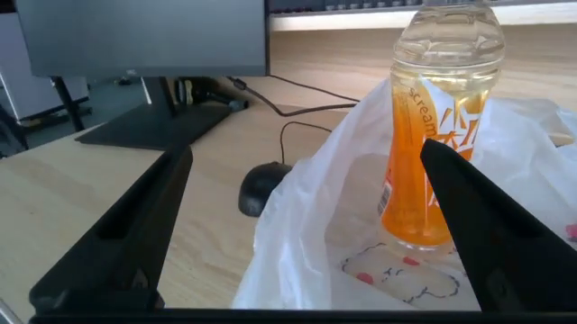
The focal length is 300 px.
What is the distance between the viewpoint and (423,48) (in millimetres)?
187

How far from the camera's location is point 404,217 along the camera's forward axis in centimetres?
24.5

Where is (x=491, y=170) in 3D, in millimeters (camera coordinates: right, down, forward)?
(213, 8, 303)

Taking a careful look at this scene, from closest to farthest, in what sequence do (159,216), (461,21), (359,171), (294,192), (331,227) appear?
(159,216) → (461,21) → (294,192) → (331,227) → (359,171)

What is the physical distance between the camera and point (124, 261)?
0.068 meters

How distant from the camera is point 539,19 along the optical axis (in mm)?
282

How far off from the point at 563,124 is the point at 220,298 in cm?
34.4

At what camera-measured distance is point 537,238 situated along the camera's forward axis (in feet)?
0.235

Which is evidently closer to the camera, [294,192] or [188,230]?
[294,192]

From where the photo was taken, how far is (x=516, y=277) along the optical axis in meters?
0.071

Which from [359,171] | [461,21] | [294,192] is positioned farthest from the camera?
[359,171]

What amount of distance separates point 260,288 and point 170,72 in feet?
1.331

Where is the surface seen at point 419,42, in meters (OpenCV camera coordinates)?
(0.086, -0.077, 0.189)

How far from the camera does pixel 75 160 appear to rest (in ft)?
1.574

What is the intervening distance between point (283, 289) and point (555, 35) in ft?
1.455

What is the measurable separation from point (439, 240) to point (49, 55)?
0.708 m

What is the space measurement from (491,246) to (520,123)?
0.956ft

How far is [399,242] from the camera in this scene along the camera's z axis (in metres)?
0.272

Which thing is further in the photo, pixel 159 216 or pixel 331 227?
pixel 331 227

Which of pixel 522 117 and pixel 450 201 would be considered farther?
pixel 522 117

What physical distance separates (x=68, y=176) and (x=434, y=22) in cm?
49.9

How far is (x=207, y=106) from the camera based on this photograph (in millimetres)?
613

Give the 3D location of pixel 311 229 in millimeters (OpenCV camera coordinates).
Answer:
(18, 48, 211)
